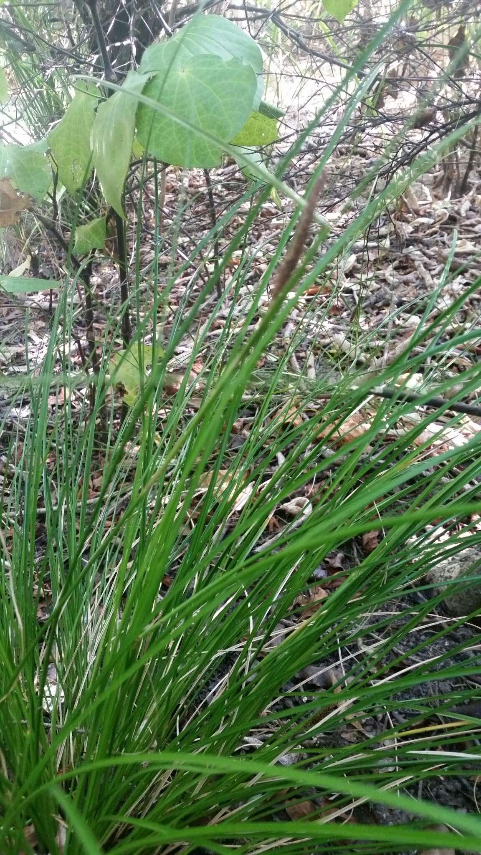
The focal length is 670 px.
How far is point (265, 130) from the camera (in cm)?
66.4
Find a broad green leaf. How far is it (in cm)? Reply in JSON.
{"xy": [115, 139], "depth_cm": 53.4}
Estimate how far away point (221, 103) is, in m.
0.502
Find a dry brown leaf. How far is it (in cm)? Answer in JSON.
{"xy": [347, 429], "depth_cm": 100.0}
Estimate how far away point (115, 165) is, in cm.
54.5
